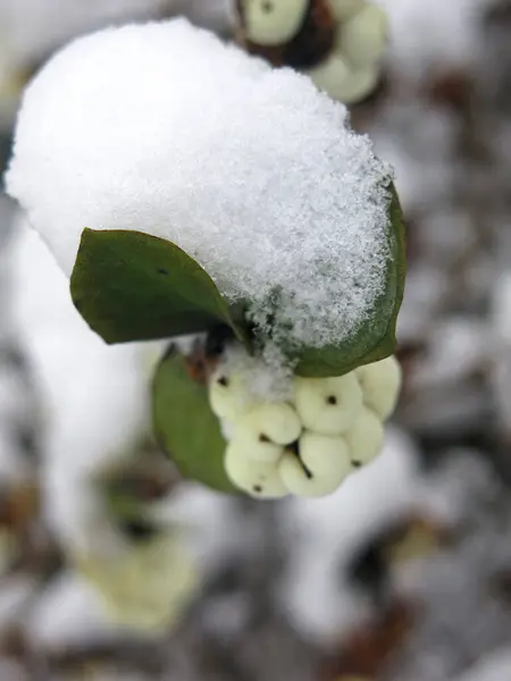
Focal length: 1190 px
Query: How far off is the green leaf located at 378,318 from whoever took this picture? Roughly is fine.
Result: ~14 cm
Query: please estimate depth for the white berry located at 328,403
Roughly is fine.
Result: ~15 cm
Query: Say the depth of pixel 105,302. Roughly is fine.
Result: ~15 cm
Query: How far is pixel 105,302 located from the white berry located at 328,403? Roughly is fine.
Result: ~3 cm
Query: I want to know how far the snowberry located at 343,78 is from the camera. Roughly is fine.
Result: ~20 cm
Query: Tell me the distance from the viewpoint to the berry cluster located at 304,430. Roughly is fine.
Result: ~16 cm
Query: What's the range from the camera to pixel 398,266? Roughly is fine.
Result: ~14 cm
